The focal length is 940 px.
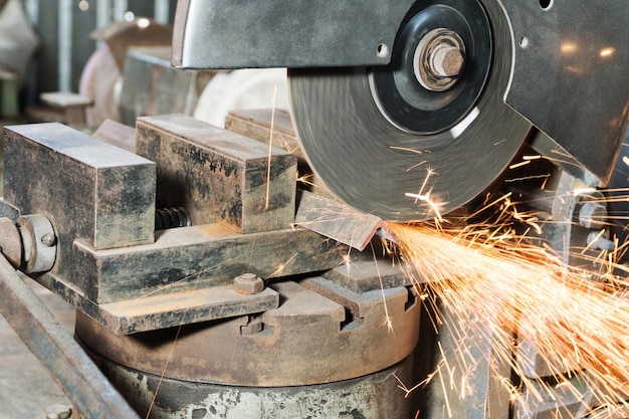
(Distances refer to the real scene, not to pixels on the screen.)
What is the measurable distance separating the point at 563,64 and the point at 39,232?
49.2 inches

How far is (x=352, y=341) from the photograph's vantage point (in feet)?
7.06

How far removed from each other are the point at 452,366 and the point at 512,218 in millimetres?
448

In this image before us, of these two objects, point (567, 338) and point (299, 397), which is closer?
point (299, 397)

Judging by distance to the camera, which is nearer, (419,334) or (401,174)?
(401,174)

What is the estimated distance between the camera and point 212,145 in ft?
7.29

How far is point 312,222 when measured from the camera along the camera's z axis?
7.11 feet

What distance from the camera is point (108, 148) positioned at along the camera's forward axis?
216cm

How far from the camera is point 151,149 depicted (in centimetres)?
245

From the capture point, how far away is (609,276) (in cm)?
258

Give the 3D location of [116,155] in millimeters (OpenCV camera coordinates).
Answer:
(-439, -120, 2080)

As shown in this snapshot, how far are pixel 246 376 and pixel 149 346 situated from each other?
0.76 feet

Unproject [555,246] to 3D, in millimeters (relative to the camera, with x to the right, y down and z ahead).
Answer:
(644, 99, 2518)

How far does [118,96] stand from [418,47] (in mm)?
3280

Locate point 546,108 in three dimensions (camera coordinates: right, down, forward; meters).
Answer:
(0.52, -0.23, 2.12)

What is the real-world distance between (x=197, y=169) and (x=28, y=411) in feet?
3.60

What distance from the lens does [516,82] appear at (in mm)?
2084

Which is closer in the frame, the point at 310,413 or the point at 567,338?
the point at 310,413

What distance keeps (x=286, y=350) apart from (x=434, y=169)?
545 mm

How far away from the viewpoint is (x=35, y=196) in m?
2.23

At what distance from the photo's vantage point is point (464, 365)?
8.59 ft
